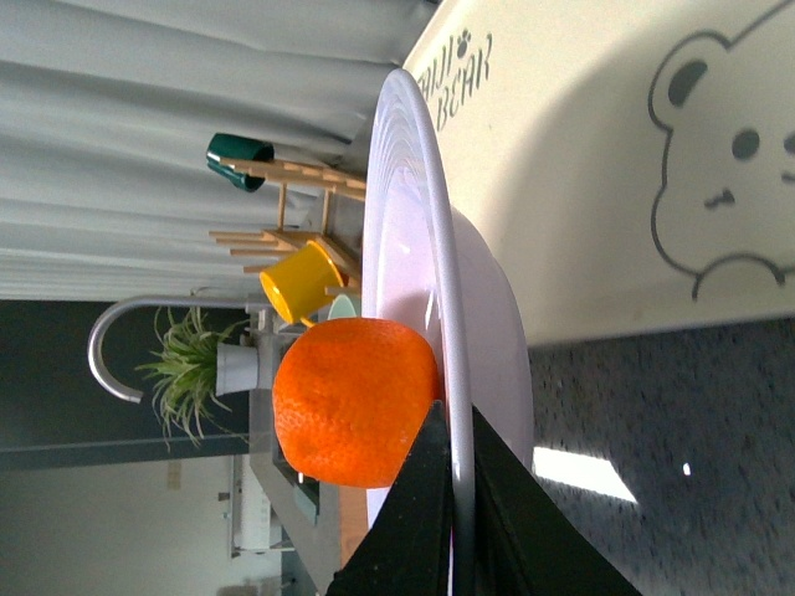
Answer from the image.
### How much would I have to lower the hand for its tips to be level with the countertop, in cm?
12.1 cm

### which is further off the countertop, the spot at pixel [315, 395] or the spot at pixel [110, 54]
The spot at pixel [110, 54]

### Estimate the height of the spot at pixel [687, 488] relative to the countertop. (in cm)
0.0 cm

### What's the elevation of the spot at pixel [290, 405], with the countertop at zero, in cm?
14.1 cm

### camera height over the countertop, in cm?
16.5 cm

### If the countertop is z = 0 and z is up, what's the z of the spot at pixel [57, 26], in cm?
29.0 cm

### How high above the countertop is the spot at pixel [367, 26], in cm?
4.6 cm

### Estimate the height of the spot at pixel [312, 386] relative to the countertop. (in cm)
13.5 cm

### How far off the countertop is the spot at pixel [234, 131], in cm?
14.3 cm

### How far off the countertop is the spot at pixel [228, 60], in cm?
15.7 cm

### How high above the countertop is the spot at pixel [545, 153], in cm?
0.0 cm

